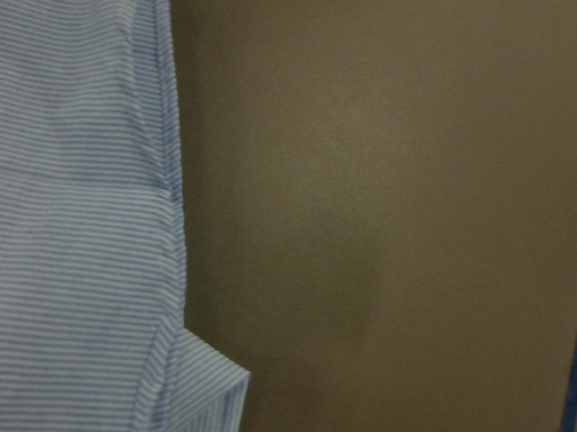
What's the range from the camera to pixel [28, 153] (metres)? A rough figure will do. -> 0.18 metres
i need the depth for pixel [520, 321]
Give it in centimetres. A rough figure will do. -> 24 centimetres
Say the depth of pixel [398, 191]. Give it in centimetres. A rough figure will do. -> 23 centimetres
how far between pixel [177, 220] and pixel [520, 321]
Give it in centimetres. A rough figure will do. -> 20 centimetres
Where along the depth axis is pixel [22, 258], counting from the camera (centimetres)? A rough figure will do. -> 17 centimetres
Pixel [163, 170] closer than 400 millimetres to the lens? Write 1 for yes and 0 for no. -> 1
